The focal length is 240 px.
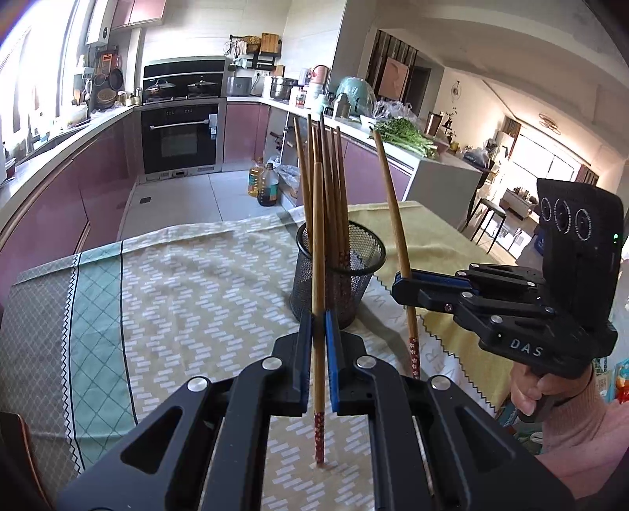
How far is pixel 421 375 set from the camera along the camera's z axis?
0.233 m

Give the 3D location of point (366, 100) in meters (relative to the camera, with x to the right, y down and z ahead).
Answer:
(0.368, -1.134, 1.507)

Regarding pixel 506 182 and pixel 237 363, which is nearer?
pixel 237 363

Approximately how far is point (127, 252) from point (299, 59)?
2454mm

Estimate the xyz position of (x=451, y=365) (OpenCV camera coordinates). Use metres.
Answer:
(0.170, 0.140, 0.246)

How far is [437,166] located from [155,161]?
2.329m

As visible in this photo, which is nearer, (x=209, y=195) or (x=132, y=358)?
(x=132, y=358)

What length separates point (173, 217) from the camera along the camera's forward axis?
1575 mm

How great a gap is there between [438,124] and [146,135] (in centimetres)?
232.1

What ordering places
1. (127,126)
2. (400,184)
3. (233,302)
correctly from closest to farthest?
(233,302)
(400,184)
(127,126)

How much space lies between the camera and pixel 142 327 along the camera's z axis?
21.0 cm

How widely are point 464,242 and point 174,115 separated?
2362mm

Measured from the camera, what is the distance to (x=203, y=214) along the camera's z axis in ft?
5.522

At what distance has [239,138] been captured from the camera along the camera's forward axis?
85.45 inches

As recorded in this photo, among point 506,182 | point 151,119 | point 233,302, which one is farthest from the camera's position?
point 506,182

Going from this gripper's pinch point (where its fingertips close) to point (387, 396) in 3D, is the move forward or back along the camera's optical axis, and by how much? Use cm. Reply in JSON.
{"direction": "back", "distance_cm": 6.8}

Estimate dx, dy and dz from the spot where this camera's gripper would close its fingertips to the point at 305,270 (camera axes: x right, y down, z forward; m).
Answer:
(-0.011, -0.019, 0.103)

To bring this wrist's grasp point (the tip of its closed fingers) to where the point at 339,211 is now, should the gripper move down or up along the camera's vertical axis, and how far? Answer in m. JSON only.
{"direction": "up", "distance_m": 0.081}

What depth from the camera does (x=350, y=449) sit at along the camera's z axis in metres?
0.162

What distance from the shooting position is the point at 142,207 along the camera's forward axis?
1593 mm

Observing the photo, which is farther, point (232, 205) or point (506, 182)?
point (506, 182)

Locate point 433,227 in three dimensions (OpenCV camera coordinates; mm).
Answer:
(276, -63, 520)

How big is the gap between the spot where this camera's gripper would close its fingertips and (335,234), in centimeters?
14.1

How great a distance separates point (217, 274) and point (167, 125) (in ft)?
7.225

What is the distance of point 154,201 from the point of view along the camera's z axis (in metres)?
1.680

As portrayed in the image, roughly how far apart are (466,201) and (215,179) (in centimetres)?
214.7

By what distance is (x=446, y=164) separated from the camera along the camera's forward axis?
0.857 m
